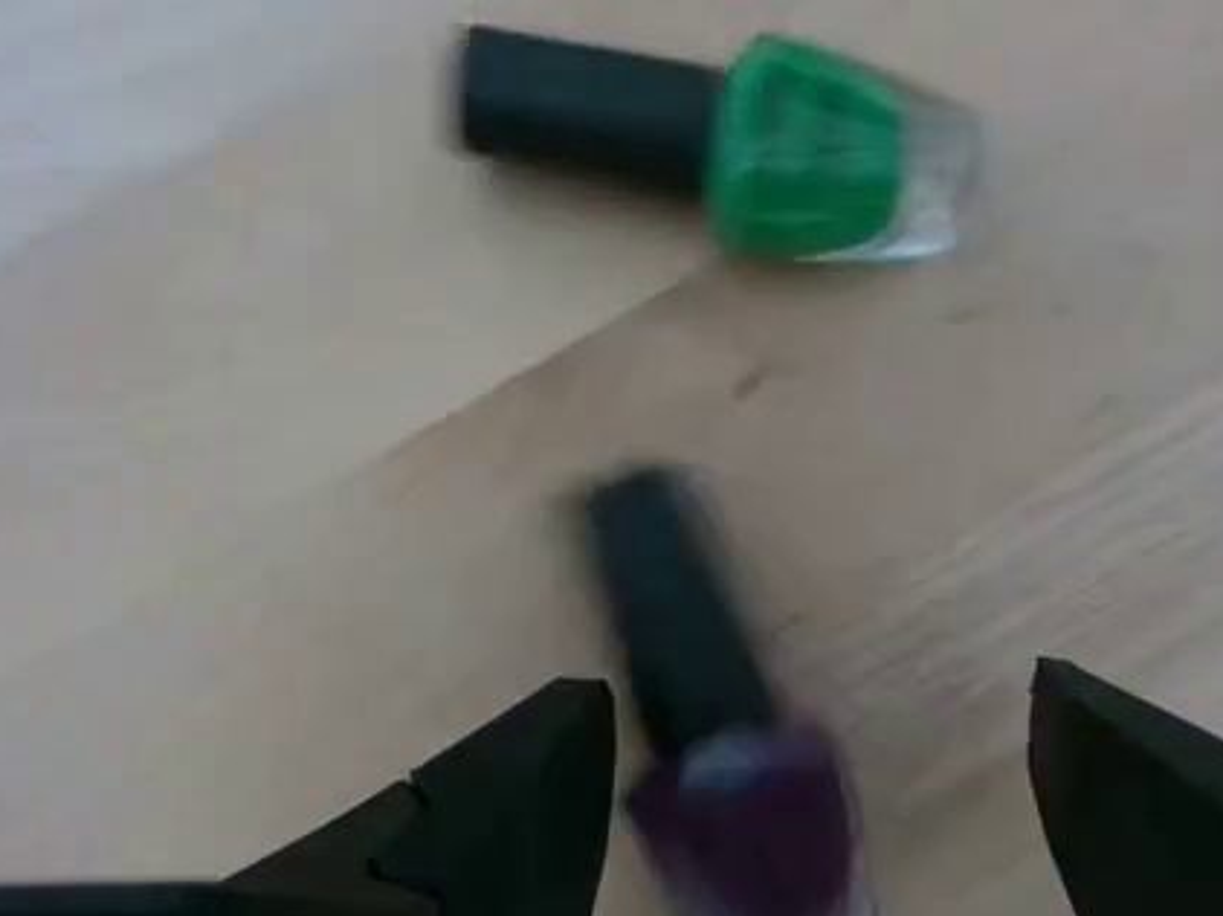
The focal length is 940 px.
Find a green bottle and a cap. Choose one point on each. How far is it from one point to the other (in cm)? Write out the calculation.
Green bottle: pixel (818, 149), depth: about 10.6 cm
Cap: pixel (598, 111), depth: about 10.7 cm
Offset in the image plane: about 2.6 cm
Depth offset = 10.7 - 10.6 = 0.1 cm
Straight-line distance = sqrt(offset in the image plane^2 + depth offset^2) = sqrt(2.6^2 + 0.1^2) = 2.6 cm
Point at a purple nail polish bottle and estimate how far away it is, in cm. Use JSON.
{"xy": [740, 798], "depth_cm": 10.2}
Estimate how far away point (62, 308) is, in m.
0.11
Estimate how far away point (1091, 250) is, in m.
0.12
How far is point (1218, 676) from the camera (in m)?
0.12
